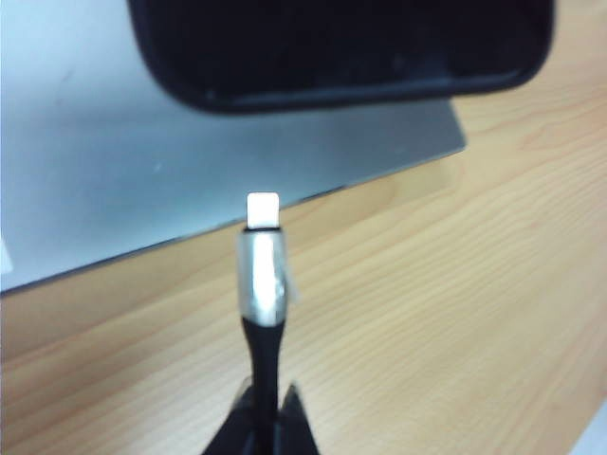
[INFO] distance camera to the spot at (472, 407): 22.8 centimeters.
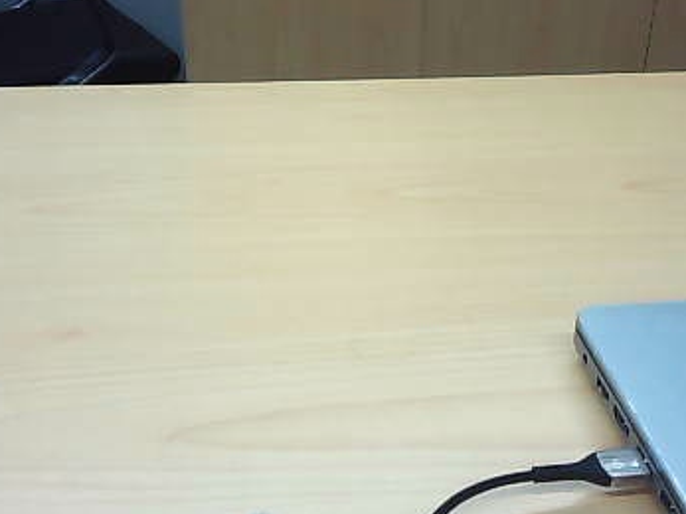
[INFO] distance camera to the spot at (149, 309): 42.9 centimeters.
